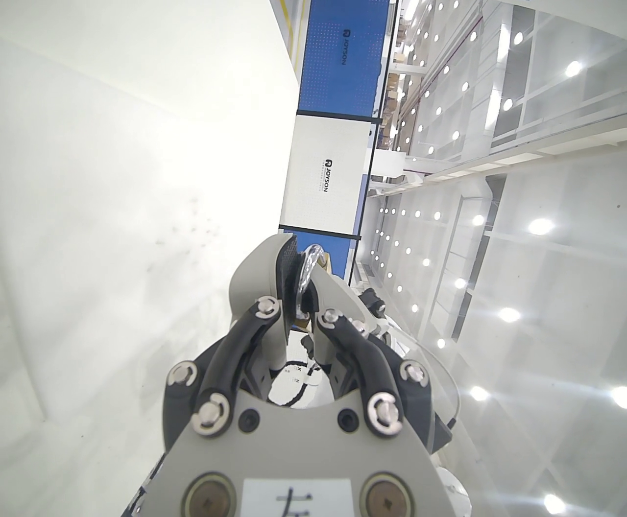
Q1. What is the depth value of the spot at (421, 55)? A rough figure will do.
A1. Looks like 878 centimetres.

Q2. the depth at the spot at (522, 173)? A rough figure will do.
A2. 606 centimetres, roughly.

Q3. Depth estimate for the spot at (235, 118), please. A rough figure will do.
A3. 29 centimetres from the camera.

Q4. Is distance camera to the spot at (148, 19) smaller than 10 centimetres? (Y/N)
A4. N.

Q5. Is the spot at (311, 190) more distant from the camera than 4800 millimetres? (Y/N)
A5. N.

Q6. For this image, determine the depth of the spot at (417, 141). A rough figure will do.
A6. Its depth is about 934 centimetres.

